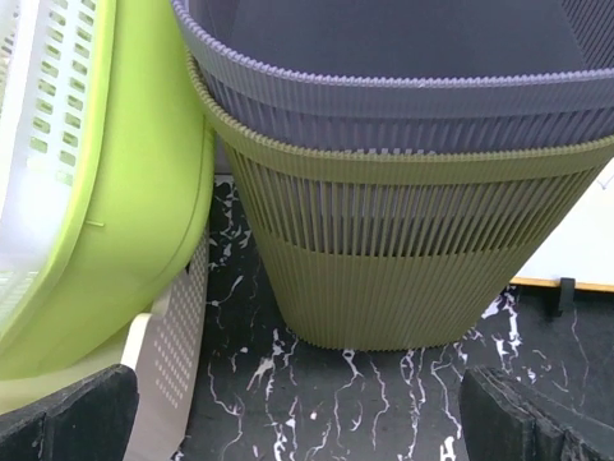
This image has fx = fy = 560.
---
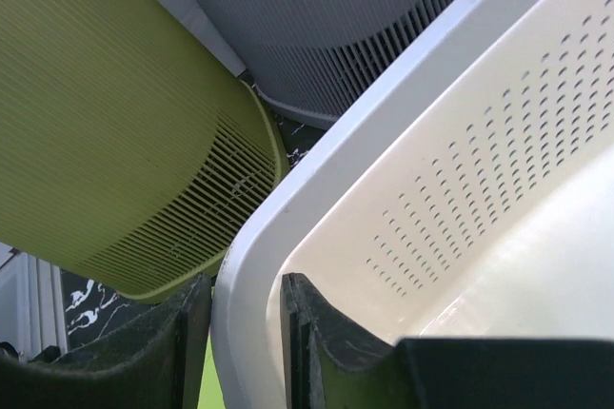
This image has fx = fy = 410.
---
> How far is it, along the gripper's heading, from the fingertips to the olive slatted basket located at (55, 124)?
Roughly 13.7 centimeters.
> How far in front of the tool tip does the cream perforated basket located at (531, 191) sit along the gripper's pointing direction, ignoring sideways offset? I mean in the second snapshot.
Close to 7.0 centimeters.
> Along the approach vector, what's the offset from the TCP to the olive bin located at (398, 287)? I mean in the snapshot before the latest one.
I'd say 17.3 centimeters.
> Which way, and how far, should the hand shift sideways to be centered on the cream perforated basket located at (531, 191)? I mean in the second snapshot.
Close to 14.8 centimeters right.
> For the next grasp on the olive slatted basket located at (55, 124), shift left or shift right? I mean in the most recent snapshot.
Easy: left.
